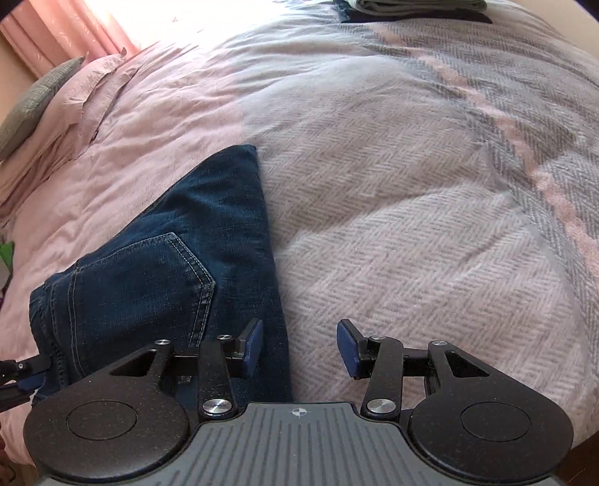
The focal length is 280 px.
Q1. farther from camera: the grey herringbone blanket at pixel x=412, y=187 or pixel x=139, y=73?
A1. pixel x=139, y=73

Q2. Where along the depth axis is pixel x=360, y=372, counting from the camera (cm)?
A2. 9.2

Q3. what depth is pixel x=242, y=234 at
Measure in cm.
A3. 20.6

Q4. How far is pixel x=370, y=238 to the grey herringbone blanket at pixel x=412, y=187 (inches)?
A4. 2.3

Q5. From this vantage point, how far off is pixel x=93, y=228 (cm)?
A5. 36.7

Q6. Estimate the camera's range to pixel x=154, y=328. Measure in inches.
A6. 6.3

